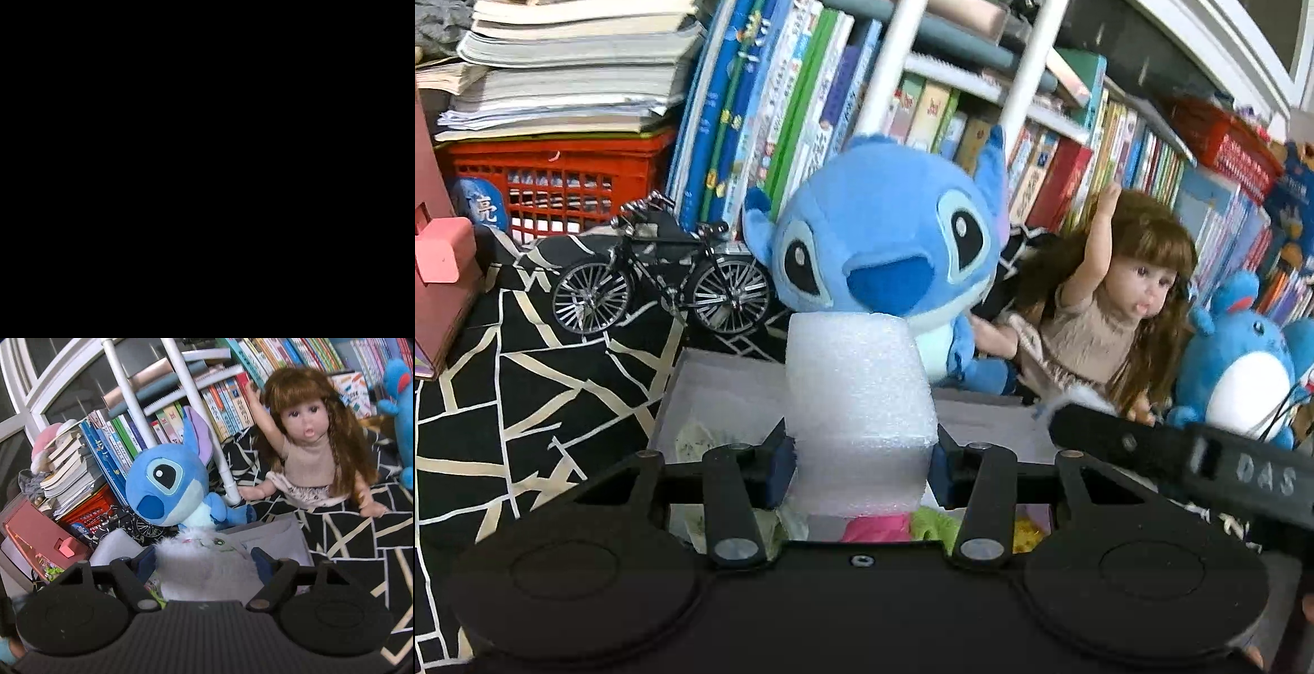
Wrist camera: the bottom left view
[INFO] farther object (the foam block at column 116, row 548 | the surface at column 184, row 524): The surface at column 184, row 524
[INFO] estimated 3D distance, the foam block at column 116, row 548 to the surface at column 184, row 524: 0.130 metres
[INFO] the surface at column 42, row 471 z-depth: 0.393 metres
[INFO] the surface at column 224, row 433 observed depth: 0.353 metres
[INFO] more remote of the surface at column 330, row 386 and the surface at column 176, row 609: The surface at column 330, row 386
